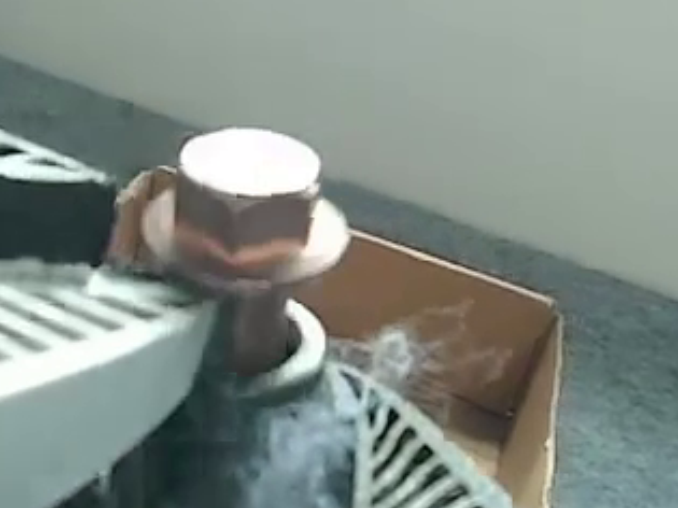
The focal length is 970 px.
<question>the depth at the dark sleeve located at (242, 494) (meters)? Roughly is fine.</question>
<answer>0.11 meters</answer>
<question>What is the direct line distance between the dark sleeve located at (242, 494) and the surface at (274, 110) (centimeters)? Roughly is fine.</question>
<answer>40 centimeters</answer>
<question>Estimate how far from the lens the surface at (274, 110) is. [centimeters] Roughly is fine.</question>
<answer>49 centimeters</answer>
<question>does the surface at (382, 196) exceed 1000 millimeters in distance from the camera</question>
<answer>No</answer>
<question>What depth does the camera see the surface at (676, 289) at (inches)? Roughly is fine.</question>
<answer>18 inches</answer>
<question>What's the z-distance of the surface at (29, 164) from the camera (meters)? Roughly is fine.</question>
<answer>0.10 meters</answer>
